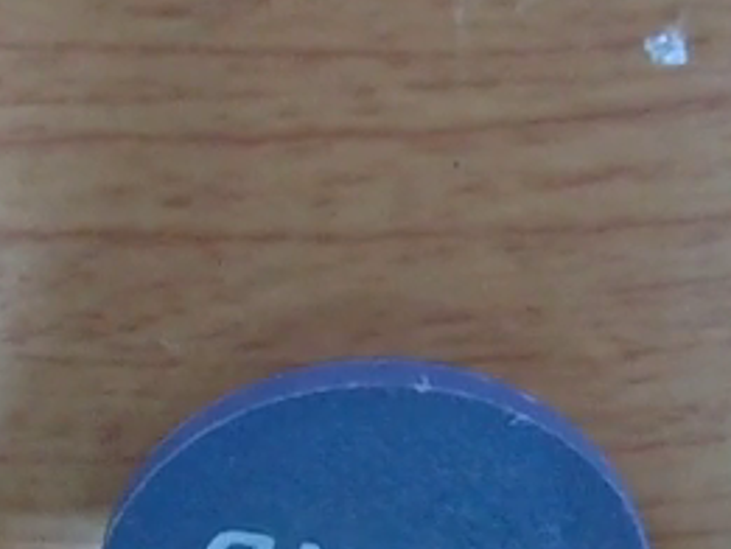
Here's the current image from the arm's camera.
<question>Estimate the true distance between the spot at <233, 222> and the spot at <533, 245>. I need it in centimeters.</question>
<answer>2.2</answer>
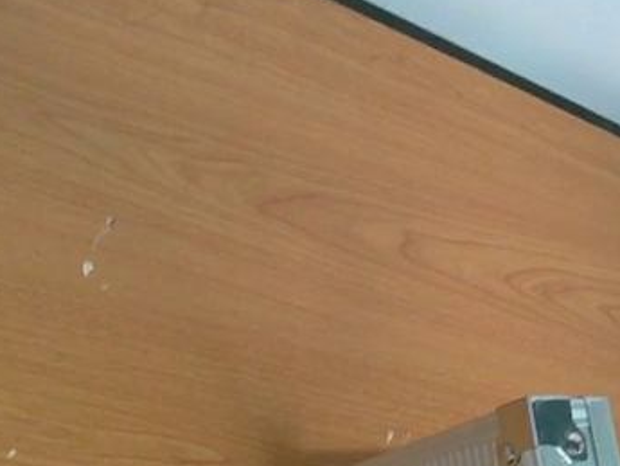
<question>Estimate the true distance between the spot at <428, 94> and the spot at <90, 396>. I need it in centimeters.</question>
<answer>35.5</answer>
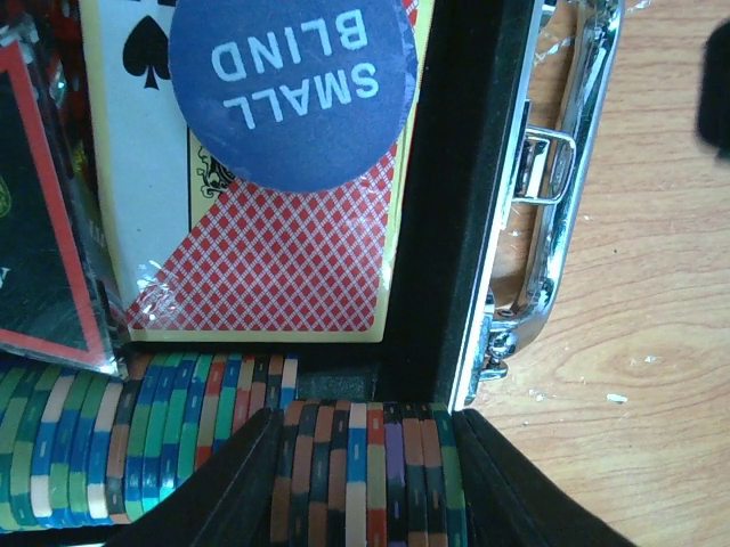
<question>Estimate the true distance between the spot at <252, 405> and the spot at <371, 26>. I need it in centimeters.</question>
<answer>8.4</answer>
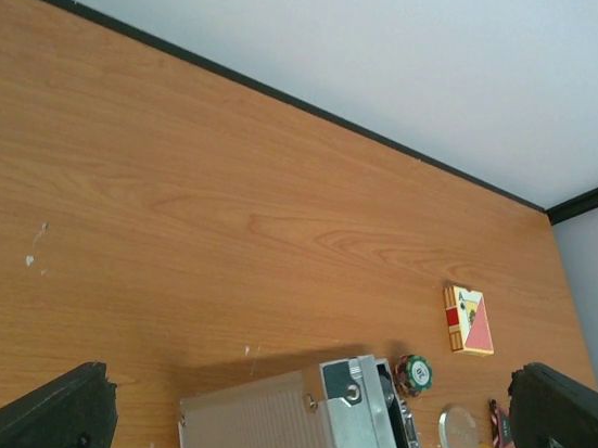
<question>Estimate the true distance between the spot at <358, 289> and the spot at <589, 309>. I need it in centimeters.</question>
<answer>59.8</answer>
